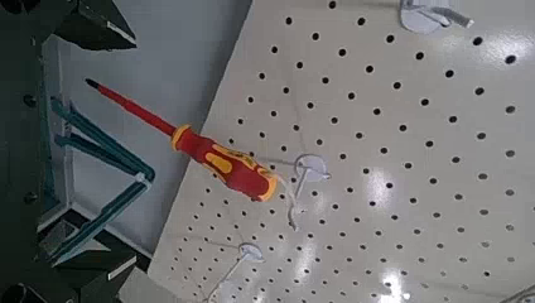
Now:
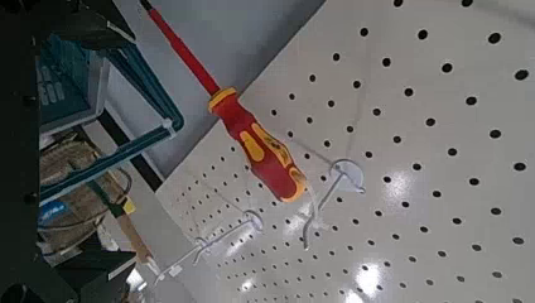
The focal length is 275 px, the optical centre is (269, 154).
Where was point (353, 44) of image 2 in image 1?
[270, 61]
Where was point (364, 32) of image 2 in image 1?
[274, 49]
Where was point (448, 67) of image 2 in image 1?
[343, 51]
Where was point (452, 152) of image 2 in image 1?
[376, 111]
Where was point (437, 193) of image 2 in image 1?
[384, 150]
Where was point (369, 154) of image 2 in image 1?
[319, 142]
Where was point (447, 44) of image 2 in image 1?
[334, 36]
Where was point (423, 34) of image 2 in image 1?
[315, 36]
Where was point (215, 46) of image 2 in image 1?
[162, 108]
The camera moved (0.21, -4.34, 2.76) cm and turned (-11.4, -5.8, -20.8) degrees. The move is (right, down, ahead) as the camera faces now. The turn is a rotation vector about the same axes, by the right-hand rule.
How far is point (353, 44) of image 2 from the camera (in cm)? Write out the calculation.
Same point in image 1: (270, 61)
Lens distortion: small
Without the rotation = (270, 61) rotated by (11.4, 5.8, 20.8) degrees = (346, 7)
Disparity in y = 7 − 44 = -37 px
Pixels from centre = 7 − 154 = -147 px
Depth = (focal length × move down − pixels from centre × move ahead) ÷ disparity = (275 × (-4.34) − (-147) × 2.76) ÷ (-37) = (-1193.5 − (-405.72)) ÷ (-37) = -787.78 ÷ (-37) = 21.3 cm
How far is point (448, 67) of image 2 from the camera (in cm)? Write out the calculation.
Same point in image 1: (343, 51)
Lens distortion: small
Without the rotation = (343, 51) rotated by (11.4, 5.8, 20.8) degrees = (429, 23)
Disparity in y = 23 − 67 = -44 px
Pixels from centre = 23 − 154 = -131 px
Depth = (focal length × move down − pixels from centre × move ahead) ÷ disparity = (275 × (-4.34) − (-131) × 2.76) ÷ (-44) = (-1193.5 − (-361.56)) ÷ (-44) = -831.94 ÷ (-44) = 18.9 cm
